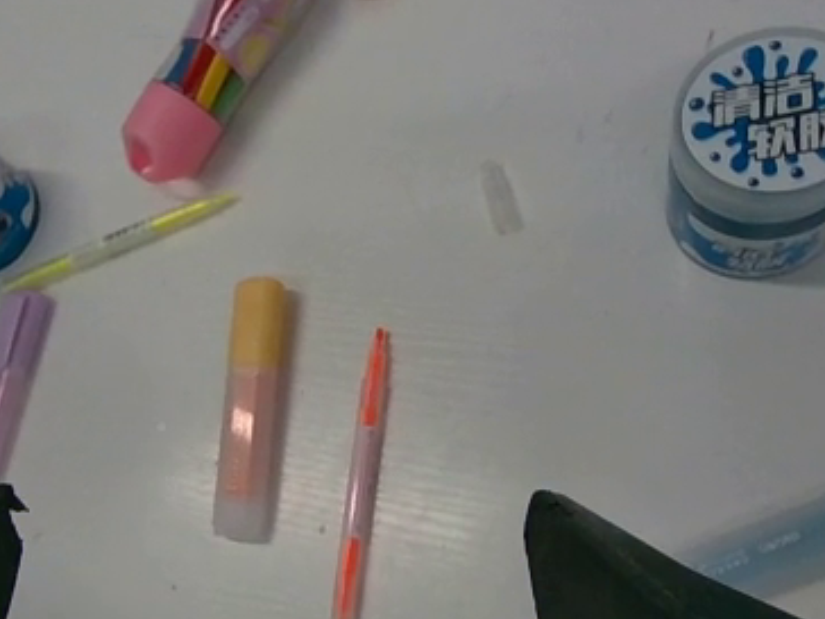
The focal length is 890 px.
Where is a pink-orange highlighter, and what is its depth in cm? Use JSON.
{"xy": [261, 300], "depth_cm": 40.1}
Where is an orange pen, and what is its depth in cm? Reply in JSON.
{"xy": [356, 529], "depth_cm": 37.6}
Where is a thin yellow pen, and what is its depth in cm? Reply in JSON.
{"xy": [184, 216], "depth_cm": 44.6}
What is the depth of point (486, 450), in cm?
36.7
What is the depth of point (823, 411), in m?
0.326
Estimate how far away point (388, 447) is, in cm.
38.2
